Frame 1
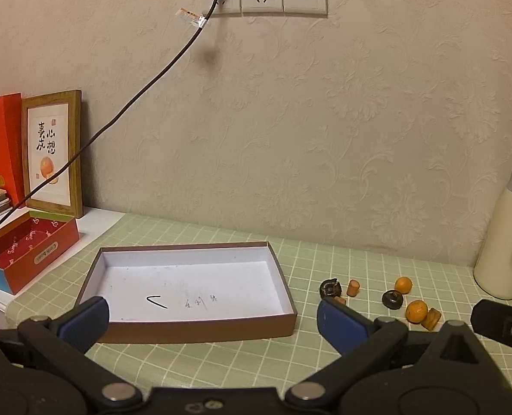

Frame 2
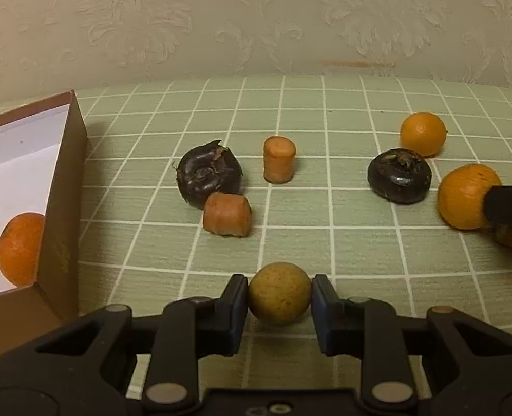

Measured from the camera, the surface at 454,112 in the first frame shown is 0.539 m away.
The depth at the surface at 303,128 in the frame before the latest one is 0.633 m.
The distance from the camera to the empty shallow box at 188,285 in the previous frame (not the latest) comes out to 0.533 m.
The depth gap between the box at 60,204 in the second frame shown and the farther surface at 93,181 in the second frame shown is 0.071 m.
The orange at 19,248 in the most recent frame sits 0.160 m from the camera.
